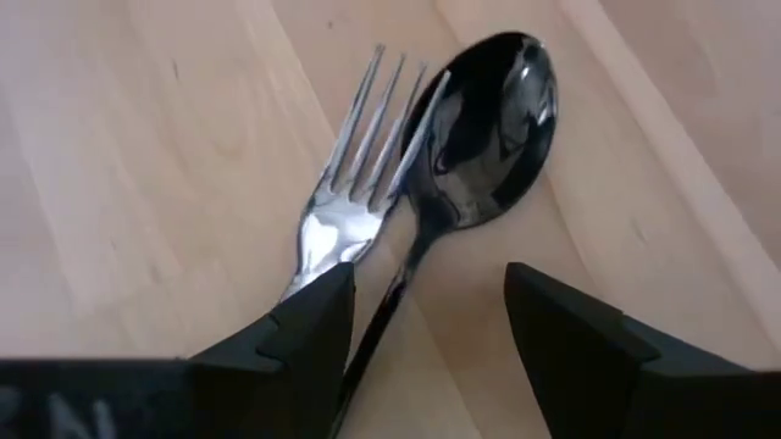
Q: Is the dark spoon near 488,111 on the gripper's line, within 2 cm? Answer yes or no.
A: No
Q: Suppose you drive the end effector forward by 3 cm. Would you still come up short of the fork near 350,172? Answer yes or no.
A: No
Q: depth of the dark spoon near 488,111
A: Approx. 10.6 cm
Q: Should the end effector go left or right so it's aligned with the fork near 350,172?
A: Left
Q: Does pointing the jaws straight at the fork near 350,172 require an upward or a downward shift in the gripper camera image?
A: Up
